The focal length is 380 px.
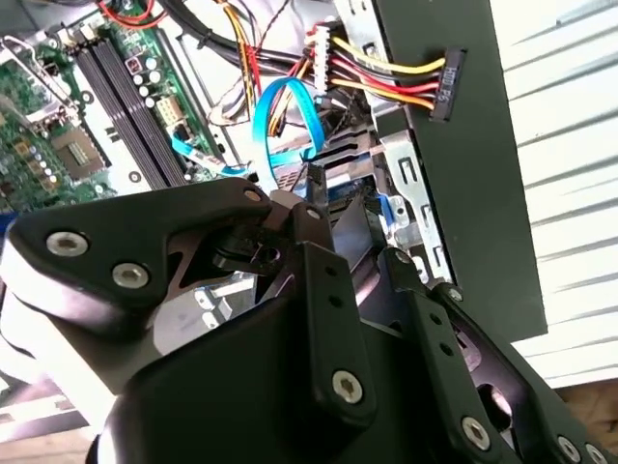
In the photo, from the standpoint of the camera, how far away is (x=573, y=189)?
1.072 ft

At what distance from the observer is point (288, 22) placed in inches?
11.25

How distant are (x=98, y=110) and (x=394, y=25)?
0.282 metres

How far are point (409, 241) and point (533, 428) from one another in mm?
122

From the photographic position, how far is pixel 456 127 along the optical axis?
149mm

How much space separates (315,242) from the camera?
108 millimetres

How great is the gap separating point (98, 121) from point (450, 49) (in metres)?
0.305

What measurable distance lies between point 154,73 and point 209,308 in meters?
0.193

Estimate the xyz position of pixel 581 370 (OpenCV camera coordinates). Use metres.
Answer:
(0.300, 0.154, 0.413)

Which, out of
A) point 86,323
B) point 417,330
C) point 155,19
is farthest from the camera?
point 155,19

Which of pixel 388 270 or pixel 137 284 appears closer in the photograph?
pixel 137 284

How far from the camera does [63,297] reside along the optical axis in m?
0.063

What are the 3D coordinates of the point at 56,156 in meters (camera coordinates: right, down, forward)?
(-0.229, -0.067, 0.345)

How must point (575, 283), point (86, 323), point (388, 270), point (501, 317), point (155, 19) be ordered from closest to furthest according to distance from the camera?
point (86, 323)
point (388, 270)
point (501, 317)
point (155, 19)
point (575, 283)

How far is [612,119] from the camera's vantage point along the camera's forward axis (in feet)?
0.975

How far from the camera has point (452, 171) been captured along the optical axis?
0.157 m

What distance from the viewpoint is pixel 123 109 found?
31.4 centimetres

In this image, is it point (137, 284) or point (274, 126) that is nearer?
point (137, 284)

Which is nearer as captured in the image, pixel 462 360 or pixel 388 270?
pixel 462 360

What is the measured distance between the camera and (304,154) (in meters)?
0.247

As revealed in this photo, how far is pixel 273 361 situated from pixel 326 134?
0.763 feet

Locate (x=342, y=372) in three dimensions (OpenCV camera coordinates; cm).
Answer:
(0.6, 2.5, 6.7)

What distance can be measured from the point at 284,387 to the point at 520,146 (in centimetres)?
32.3
